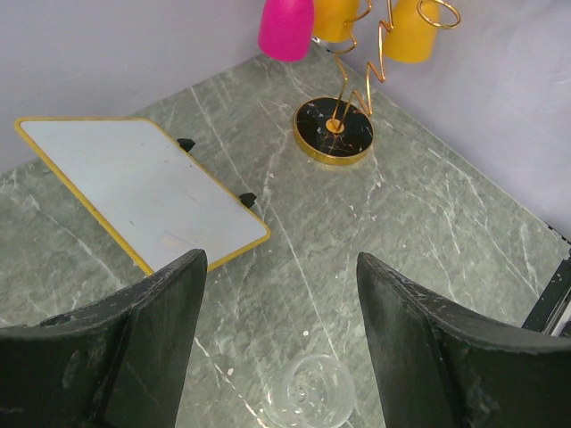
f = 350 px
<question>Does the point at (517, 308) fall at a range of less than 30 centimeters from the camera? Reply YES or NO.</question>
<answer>NO</answer>
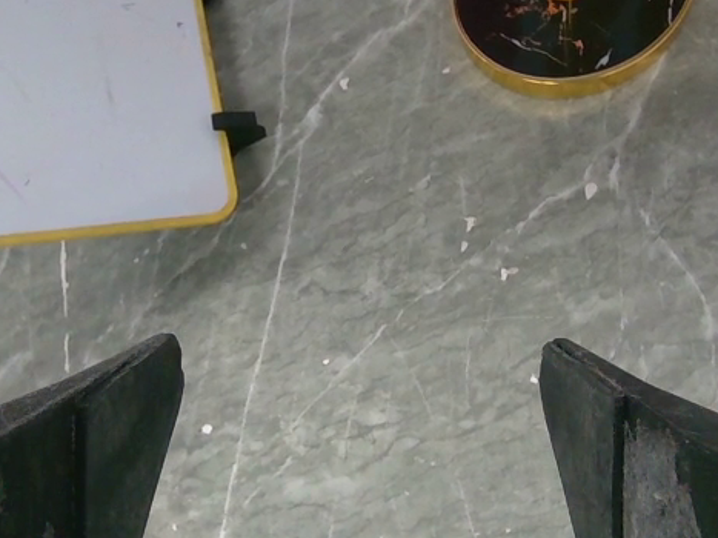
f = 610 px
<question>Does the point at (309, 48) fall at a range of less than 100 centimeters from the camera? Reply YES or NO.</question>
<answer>YES</answer>
